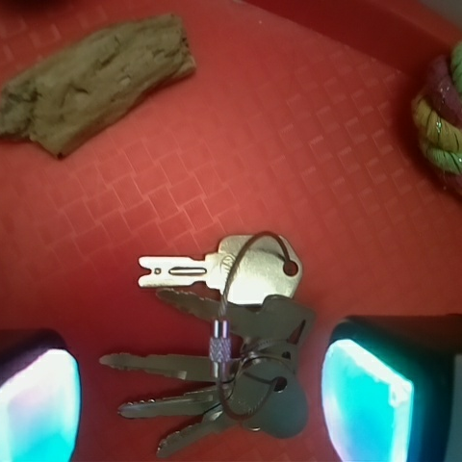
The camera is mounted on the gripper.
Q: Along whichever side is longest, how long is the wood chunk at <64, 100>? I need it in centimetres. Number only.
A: 6.1
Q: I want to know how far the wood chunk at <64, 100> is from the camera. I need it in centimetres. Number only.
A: 8.4
